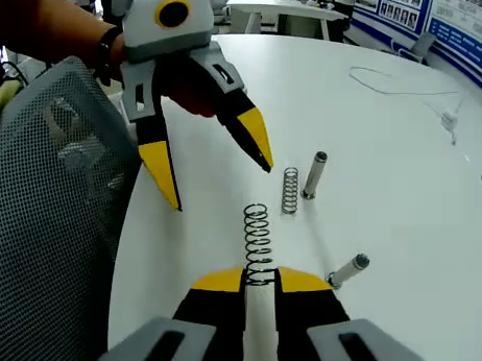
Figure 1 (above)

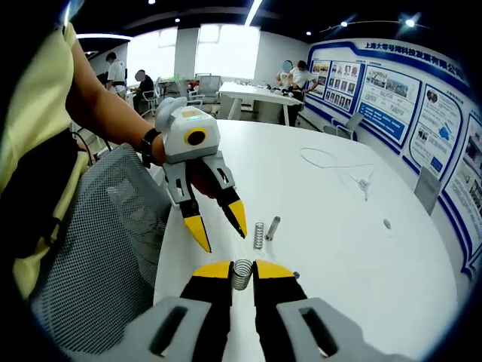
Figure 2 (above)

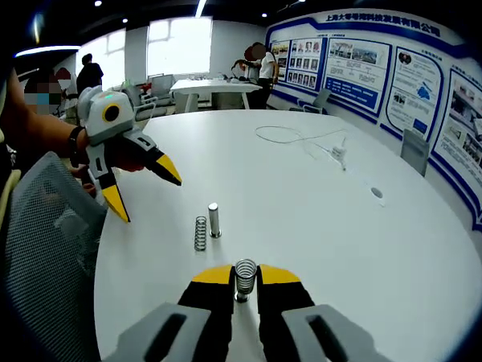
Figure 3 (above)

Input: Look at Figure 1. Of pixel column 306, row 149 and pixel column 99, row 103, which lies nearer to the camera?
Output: pixel column 99, row 103
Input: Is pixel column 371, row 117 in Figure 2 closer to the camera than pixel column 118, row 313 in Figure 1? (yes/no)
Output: no
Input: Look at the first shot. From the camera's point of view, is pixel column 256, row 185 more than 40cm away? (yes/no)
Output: no
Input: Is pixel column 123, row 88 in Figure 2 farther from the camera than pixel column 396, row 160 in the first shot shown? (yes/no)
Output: yes
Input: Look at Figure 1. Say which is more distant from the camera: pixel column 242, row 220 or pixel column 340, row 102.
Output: pixel column 340, row 102
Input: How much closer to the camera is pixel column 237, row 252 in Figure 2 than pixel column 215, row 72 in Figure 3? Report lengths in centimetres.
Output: 351.6cm
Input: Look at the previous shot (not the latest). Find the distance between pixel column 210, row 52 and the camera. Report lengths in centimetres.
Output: 312.0cm
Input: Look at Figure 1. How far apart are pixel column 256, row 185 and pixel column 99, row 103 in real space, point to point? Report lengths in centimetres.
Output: 21.2cm
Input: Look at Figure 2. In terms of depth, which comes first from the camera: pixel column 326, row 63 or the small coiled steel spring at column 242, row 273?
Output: the small coiled steel spring at column 242, row 273
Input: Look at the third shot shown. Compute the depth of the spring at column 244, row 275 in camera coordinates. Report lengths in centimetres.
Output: 11.0cm
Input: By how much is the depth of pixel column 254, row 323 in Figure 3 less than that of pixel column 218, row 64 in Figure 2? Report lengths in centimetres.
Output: 322.7cm
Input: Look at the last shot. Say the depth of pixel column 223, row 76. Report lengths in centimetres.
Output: 285.1cm
